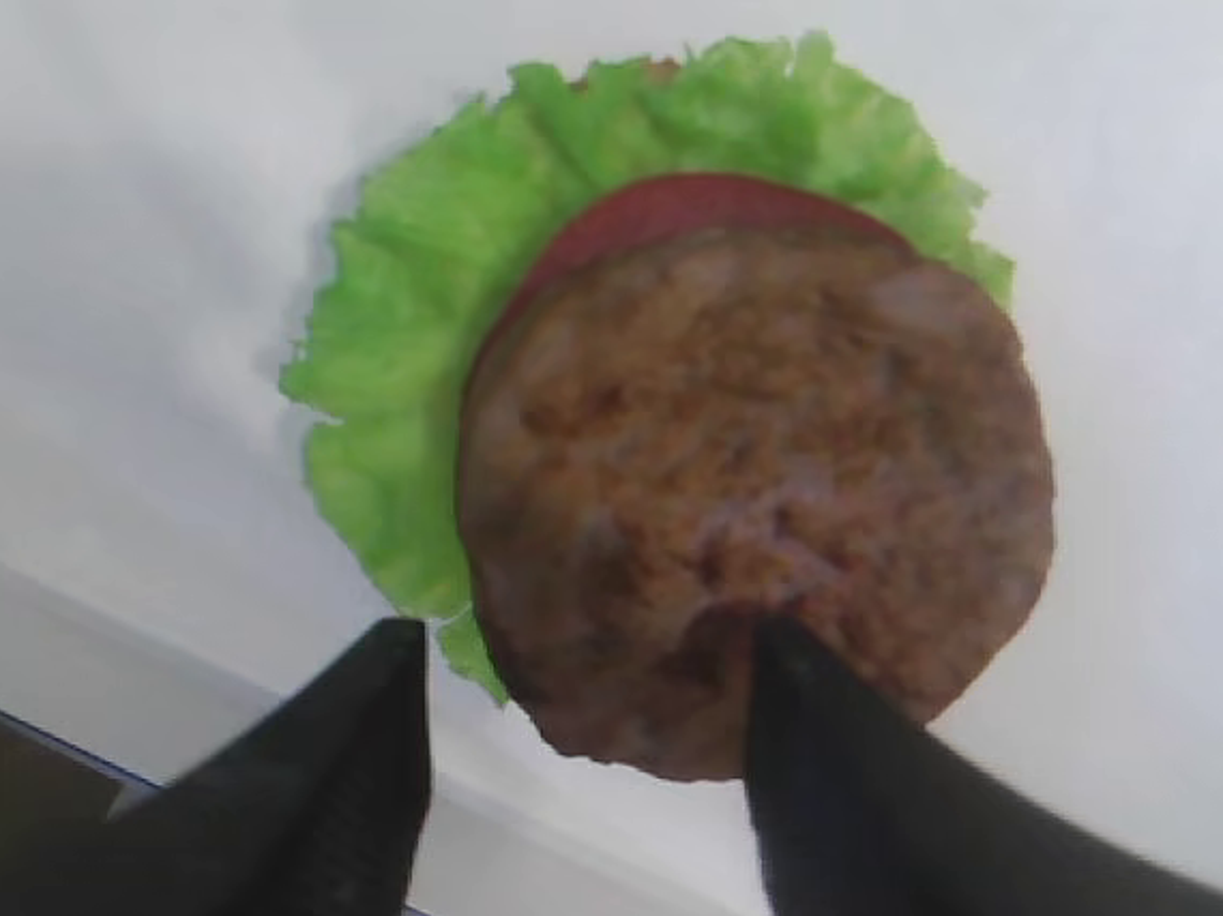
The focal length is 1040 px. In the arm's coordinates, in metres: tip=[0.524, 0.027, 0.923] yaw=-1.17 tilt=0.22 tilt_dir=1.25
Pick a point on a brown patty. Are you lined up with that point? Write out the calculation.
Brown patty: pixel (732, 427)
Where the gripper would land: (628, 593)
Offset right in the image ~ 0.015 m
Offset up in the image ~ 0.025 m
Image right, in the arm's axes = (cos(yaw), sin(yaw)) = (cos(-1.17), sin(-1.17)) = (0.390, -0.921)
Image up, in the arm's axes = (-sin(yaw), cos(yaw)) = (0.921, 0.390)
Move = offset right * image right + offset up * image up = 0.015 * (0.390, -0.921) + 0.025 * (0.921, 0.390) = (0.029, -0.004) m
Goal = tip + move = (0.524, 0.027) + (0.029, -0.004) = (0.553, 0.023) m
Distance to move = sqrt(0.029**2 + (-0.004)**2) = 0.029 m
Lined up (within 0.02 m)? 0.029 >= 0.02, so no
